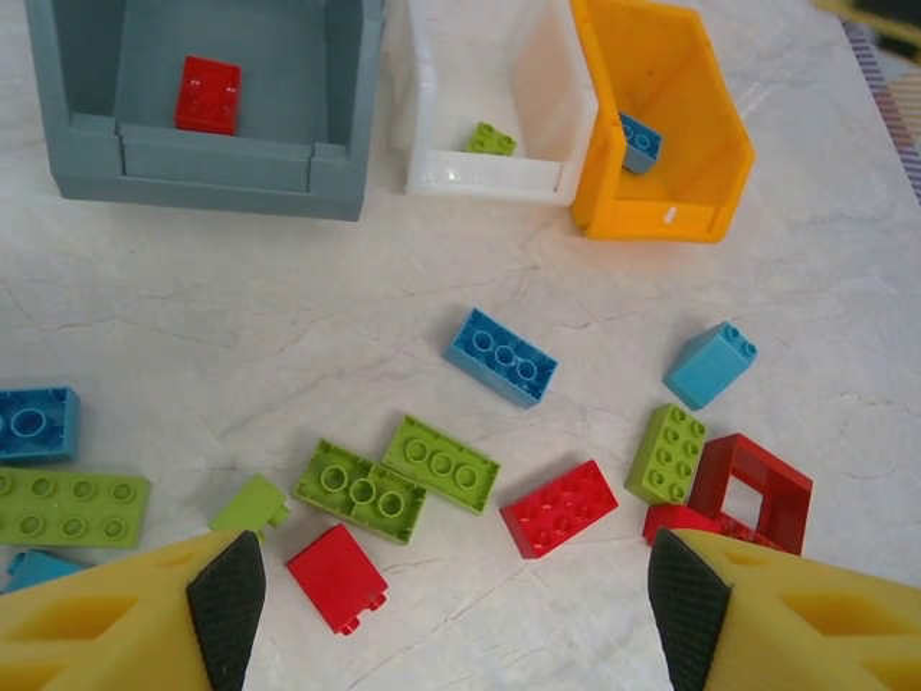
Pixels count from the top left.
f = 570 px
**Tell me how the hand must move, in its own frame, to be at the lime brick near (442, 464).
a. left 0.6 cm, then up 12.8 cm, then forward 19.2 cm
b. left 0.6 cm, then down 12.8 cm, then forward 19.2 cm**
b

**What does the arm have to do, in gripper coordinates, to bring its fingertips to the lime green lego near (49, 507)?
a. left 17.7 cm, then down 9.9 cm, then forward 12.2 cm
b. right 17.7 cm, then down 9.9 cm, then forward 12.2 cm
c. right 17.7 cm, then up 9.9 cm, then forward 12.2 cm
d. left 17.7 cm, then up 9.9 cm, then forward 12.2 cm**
a

